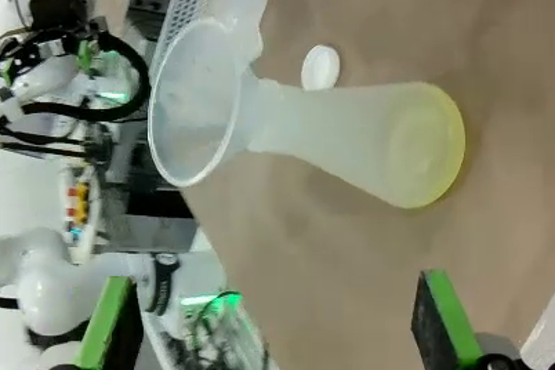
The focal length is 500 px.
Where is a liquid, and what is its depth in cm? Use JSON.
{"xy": [425, 142], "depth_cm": 35.3}
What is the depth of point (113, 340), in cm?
11.3
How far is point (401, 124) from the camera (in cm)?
34.5
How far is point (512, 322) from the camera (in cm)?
31.1
